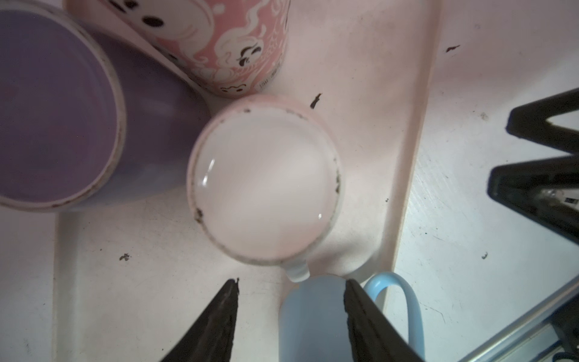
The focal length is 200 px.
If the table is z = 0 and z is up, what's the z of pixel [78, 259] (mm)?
Its height is 0 millimetres.

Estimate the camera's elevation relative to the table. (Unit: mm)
The camera is at 172 millimetres.

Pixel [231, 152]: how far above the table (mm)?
Its height is 103 millimetres.

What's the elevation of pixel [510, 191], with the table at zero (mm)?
It's 92 millimetres up.

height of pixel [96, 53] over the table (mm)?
It's 88 millimetres up.

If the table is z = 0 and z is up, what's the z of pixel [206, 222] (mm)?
It's 103 millimetres up.

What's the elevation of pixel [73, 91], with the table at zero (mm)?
It's 87 millimetres up.

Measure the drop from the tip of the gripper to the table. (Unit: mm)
The tips are 84 millimetres up.

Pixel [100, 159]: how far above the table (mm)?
It's 87 millimetres up.

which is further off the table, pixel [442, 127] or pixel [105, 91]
It's pixel [105, 91].

